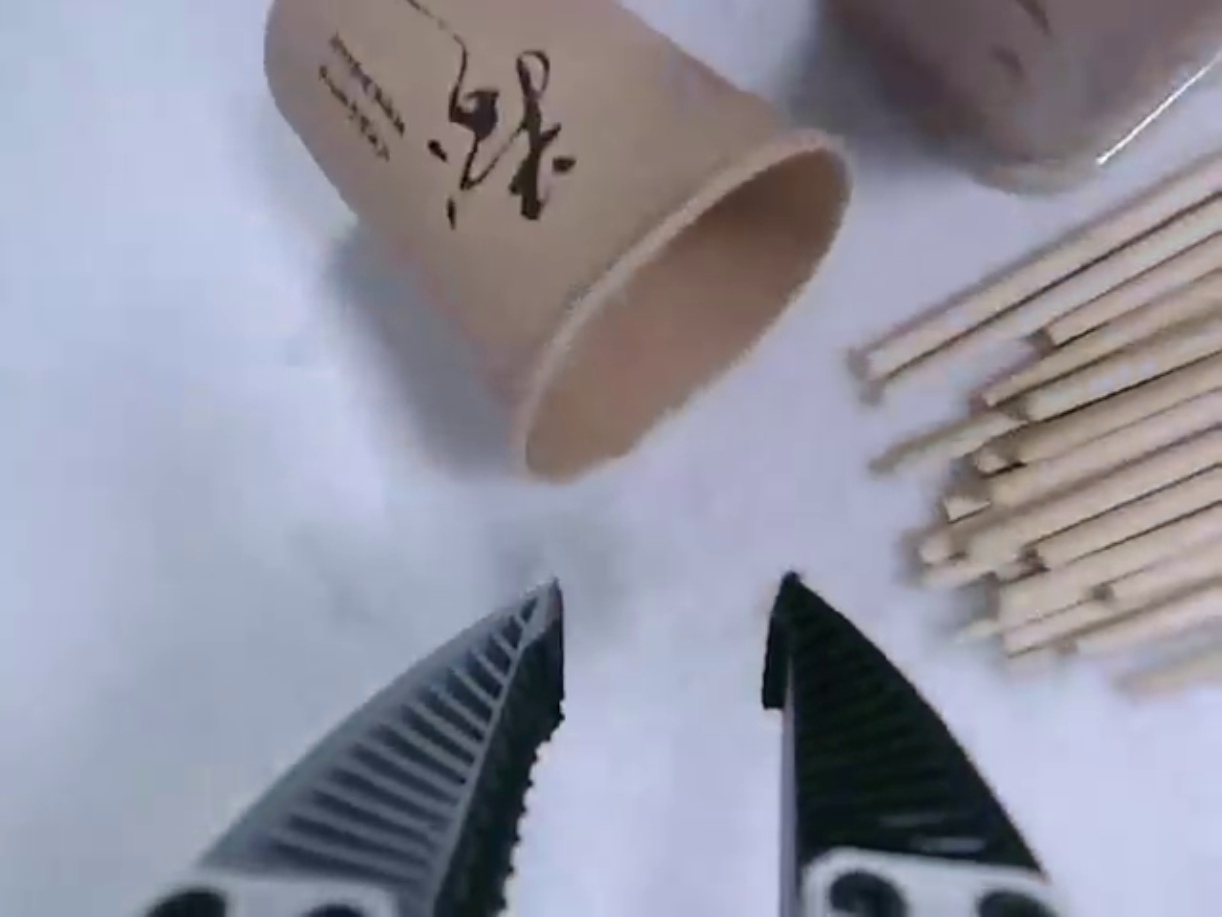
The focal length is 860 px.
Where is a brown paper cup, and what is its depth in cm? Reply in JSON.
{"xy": [554, 211], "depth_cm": 11.4}
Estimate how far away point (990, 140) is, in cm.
16.2
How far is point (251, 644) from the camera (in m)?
0.205
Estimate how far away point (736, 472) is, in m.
0.181
